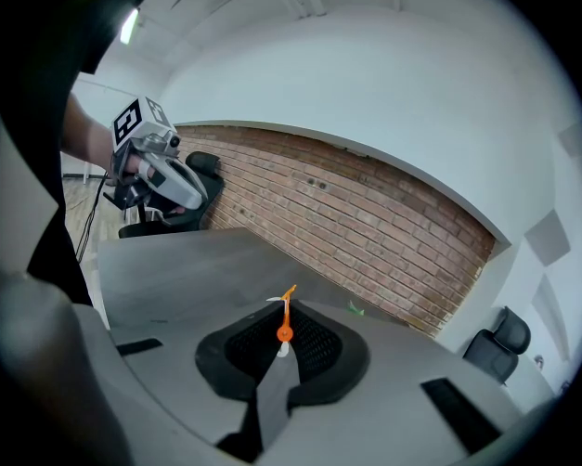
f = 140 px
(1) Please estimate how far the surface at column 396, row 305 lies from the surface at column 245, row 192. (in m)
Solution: 1.178 metres
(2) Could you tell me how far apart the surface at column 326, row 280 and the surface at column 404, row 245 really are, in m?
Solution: 0.443 metres
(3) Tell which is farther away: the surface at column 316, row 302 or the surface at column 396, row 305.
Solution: the surface at column 396, row 305
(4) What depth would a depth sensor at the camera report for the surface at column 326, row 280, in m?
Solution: 0.725 metres
